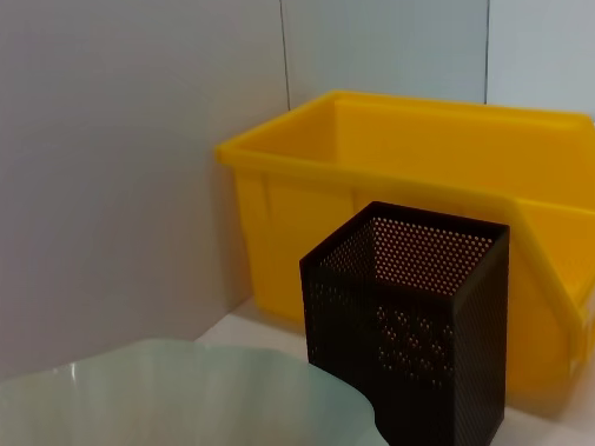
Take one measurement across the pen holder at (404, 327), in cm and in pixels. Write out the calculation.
Physical span ≈ 9.7 cm
Edges: (304, 321), (506, 326)
Apparent span = √((506 - 304)² + (326 - 321)²) = 202 px
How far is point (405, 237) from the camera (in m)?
0.362
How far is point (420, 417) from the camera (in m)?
0.305
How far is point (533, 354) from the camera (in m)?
0.361
